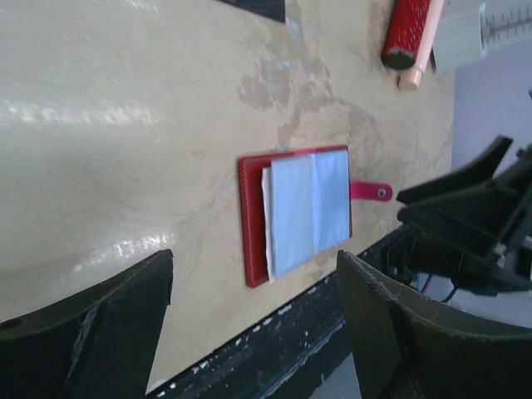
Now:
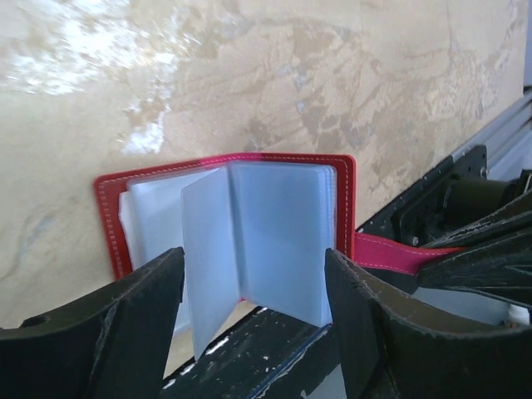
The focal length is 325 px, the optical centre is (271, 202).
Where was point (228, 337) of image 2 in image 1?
[291, 305]
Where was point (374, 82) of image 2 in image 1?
[380, 153]
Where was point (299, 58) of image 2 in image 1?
[350, 126]
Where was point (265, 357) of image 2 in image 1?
[306, 333]
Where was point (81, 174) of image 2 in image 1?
[252, 156]
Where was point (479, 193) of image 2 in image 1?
[436, 242]
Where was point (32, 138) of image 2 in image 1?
[240, 128]
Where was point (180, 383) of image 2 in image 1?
[261, 331]
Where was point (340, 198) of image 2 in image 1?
moved
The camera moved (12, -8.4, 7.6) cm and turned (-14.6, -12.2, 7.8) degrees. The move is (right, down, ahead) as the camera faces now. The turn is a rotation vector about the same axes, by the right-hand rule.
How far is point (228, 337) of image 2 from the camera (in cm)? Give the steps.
Match in image 1: (291, 305)
Lens distortion: small
Without the rotation = (291, 305) rotated by (14.6, 12.2, -7.8) degrees = (368, 213)
Parallax in x = 368 - 228 = 140 px
Pixels from centre = 368 - 271 = 97 px
Depth = (focal length * move right - pixels from centre * move ahead) / parallax = (325 * 12 - 97 * 7.6) / 140 = (3900 - 737.2) / 140 = 3162.8 / 140 = 22.6 cm
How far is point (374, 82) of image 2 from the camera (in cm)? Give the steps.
Match in image 1: (380, 153)
Lens distortion: small
Without the rotation = (380, 153) rotated by (14.6, 12.2, -7.8) degrees = (463, 29)
Parallax in x = 463 - 374 = 89 px
Pixels from centre = 463 - 271 = 192 px
Depth = (focal length * move right - pixels from centre * move ahead) / parallax = (325 * 12 - 192 * 7.6) / 89 = (3900 - 1459.2) / 89 = 2440.8 / 89 = 27.4 cm
